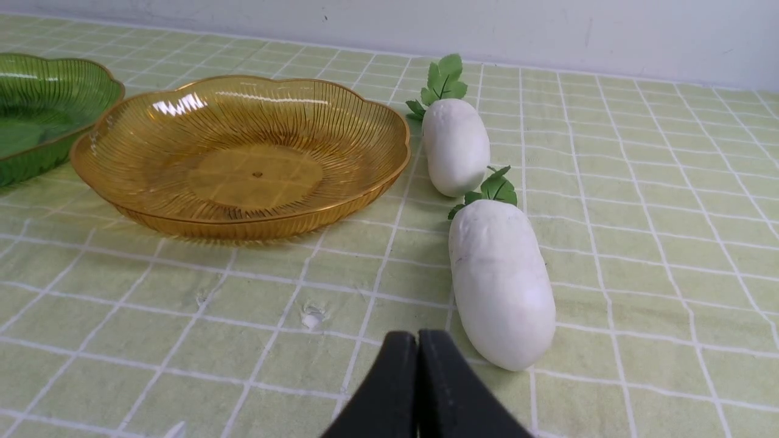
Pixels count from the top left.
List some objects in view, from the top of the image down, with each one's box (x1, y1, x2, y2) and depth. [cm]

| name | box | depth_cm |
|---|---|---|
| green plastic bowl | [0, 53, 125, 187] | 53.6 |
| amber plastic bowl | [70, 76, 411, 241] | 48.5 |
| white radish | [422, 99, 491, 197] | 44.2 |
| white radish | [449, 199, 556, 371] | 29.3 |

